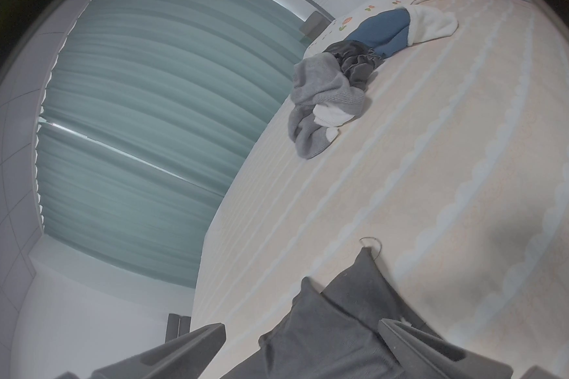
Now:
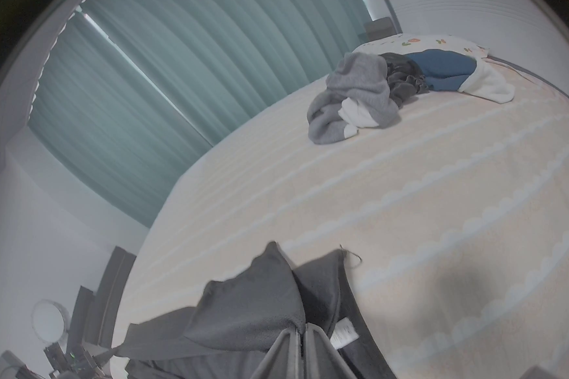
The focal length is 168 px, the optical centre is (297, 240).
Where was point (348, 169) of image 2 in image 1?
[345, 169]
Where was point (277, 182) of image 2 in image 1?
[288, 208]
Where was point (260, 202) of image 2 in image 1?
[280, 232]
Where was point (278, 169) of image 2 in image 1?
[285, 196]
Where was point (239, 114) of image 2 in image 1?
[234, 159]
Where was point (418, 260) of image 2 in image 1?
[443, 228]
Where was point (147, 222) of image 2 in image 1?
[191, 284]
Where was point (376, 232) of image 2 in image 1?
[393, 218]
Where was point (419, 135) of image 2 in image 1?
[394, 105]
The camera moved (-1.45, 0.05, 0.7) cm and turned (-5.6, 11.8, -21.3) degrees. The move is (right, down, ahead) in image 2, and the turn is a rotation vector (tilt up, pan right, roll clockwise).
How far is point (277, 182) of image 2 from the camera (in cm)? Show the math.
In image 1: (288, 208)
Lens distortion: small
With the camera's turn undone = (288, 208) rotated by (5.6, -11.8, 21.3) degrees = (269, 182)
Parallax in x = 269 − 277 = -8 px, too small to triangulate
Depth by eye ≈ 31.7 cm
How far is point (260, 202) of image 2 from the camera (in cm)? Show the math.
In image 1: (280, 232)
Lens distortion: small
With the camera's turn undone = (280, 232) rotated by (5.6, -11.8, 21.3) degrees = (252, 203)
Parallax in x = 252 − 260 = -8 px, too small to triangulate
Depth by eye ≈ 30.9 cm
